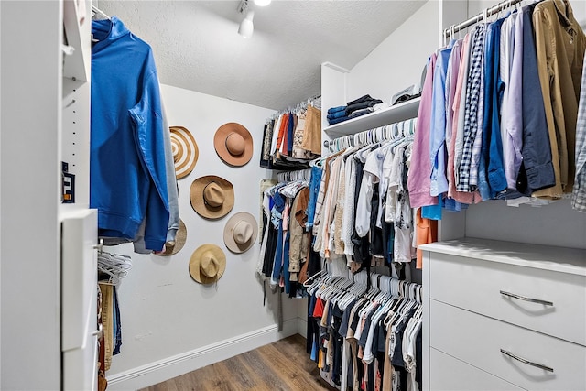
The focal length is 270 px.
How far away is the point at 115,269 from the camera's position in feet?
4.46

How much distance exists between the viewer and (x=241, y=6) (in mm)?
1413

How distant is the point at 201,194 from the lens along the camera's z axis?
2047 mm

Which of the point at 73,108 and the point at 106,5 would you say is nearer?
the point at 73,108

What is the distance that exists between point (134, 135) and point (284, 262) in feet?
4.70

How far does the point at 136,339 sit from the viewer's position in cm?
181

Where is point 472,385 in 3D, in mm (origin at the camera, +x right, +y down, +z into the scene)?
(636, 676, 946)

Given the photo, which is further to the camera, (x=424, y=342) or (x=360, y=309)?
(x=360, y=309)

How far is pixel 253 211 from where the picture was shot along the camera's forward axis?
232 centimetres

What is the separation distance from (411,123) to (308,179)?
0.95m

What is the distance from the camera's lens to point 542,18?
82cm

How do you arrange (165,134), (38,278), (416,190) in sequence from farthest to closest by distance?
(416,190) > (165,134) > (38,278)

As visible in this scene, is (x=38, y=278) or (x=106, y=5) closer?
(x=38, y=278)

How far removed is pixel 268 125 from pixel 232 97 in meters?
0.37

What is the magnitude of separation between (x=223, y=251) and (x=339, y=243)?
107cm

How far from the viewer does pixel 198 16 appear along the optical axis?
4.78ft

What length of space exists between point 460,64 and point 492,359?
105 centimetres

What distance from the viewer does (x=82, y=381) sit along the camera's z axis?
0.39 metres

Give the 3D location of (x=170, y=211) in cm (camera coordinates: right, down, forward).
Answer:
(-43, 6, 94)

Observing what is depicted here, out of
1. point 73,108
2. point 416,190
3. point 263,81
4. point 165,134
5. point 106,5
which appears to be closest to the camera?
point 73,108

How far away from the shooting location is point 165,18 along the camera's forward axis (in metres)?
1.45

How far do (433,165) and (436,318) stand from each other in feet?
1.99

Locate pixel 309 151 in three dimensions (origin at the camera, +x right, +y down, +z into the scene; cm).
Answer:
(13, -33, 197)
